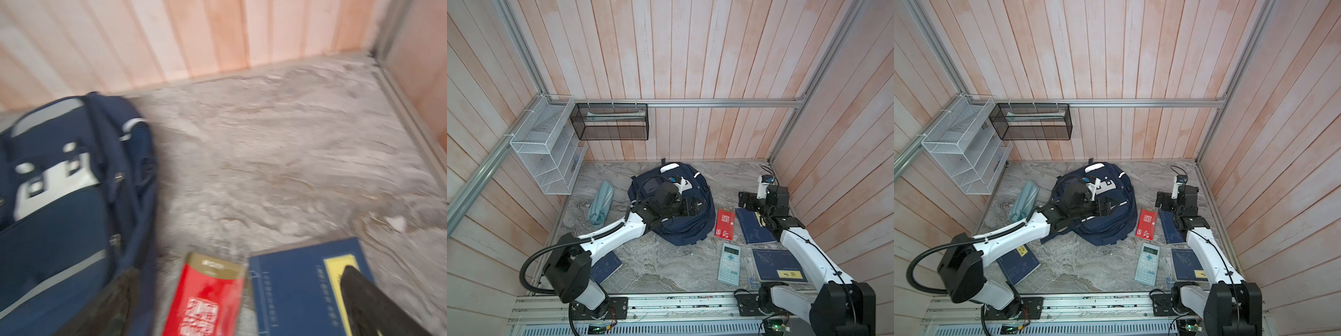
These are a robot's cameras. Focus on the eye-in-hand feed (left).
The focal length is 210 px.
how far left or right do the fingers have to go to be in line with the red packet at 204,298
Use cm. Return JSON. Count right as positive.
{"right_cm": -3.8}
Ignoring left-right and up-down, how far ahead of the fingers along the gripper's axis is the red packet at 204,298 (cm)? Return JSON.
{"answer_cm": 8.7}
